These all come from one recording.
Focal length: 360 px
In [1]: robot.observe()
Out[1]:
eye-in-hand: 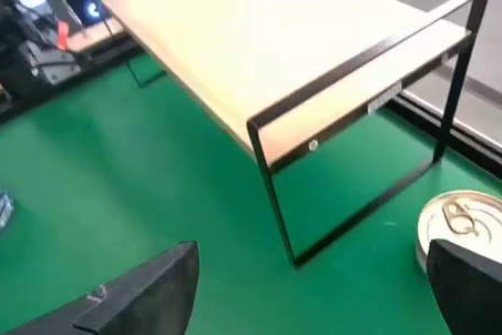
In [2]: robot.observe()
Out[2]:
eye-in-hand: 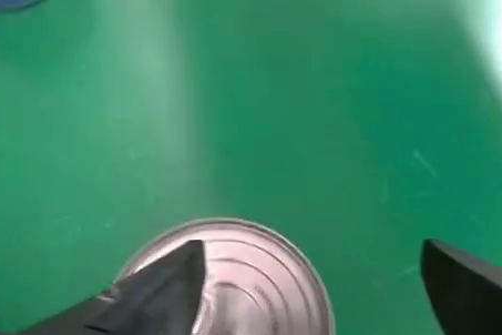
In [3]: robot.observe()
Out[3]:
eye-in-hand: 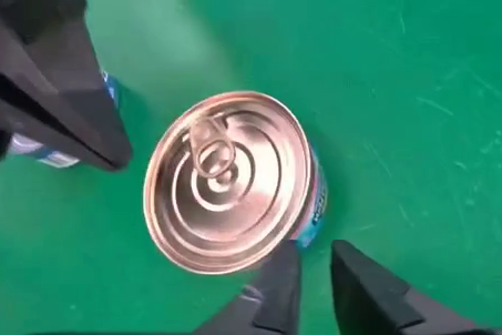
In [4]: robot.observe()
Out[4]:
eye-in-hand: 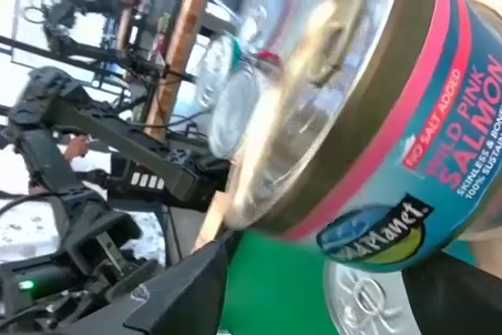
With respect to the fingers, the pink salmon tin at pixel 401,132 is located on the right.
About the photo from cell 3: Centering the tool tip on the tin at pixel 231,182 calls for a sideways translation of 3.6 cm left.
